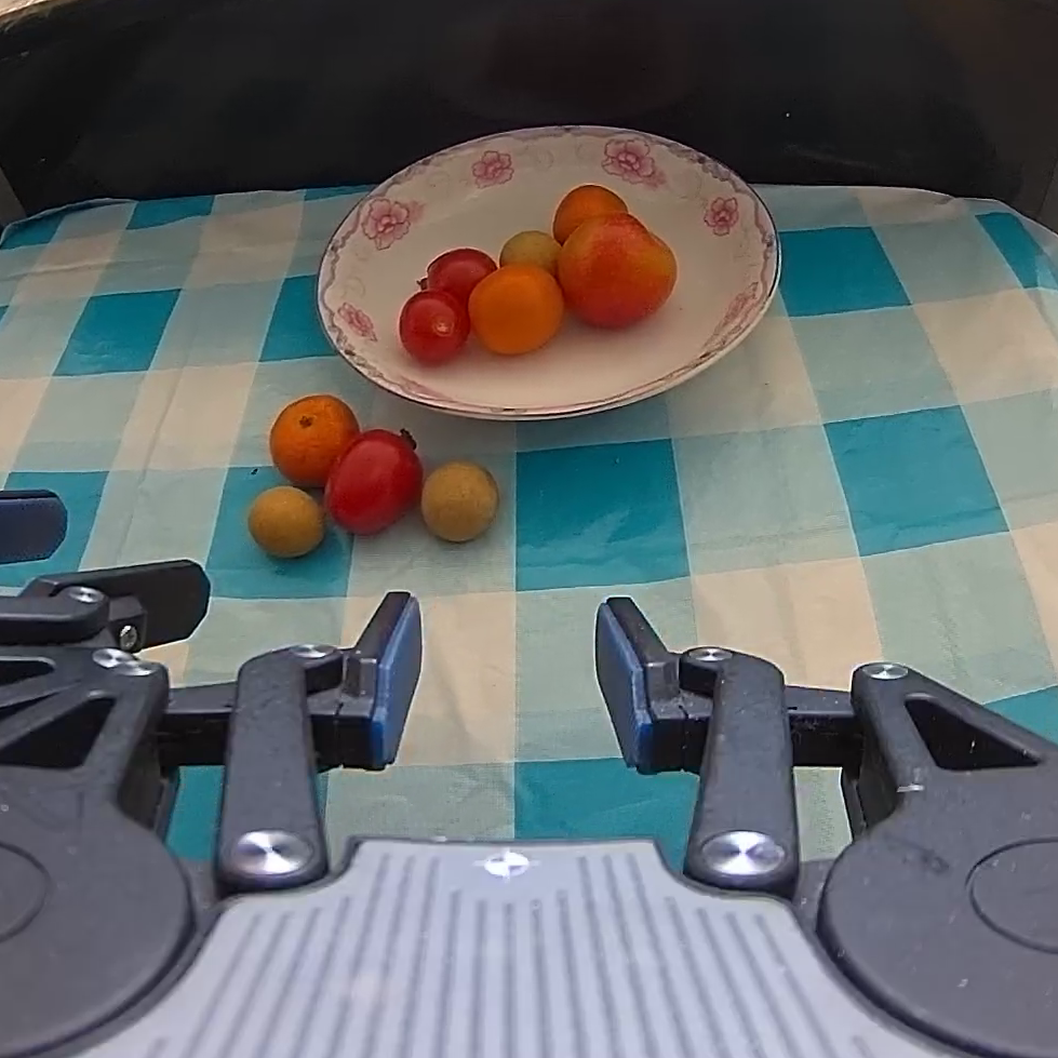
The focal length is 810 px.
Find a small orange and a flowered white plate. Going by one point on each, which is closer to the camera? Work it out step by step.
Small orange: pixel (313, 430), depth ≈ 27.8 cm
Flowered white plate: pixel (482, 191), depth ≈ 37.0 cm
Compare the depths: 27.8 < 37.0
Answer: small orange
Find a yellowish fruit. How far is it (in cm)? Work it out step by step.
Location: (283, 518)
Opposite edges: (285, 486), (285, 558)
Size in pixels = 558 − 486 = 72 px
Physical size ≈ 2.4 cm
Distance from the camera = focal length × physical size / size in pixels = 810 × 2.4 / 72 = 27.0 cm
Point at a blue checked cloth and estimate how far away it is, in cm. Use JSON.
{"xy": [932, 469], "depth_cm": 25.4}
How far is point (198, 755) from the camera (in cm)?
8.6
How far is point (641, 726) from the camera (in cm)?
9.6
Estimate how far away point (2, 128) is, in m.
0.40
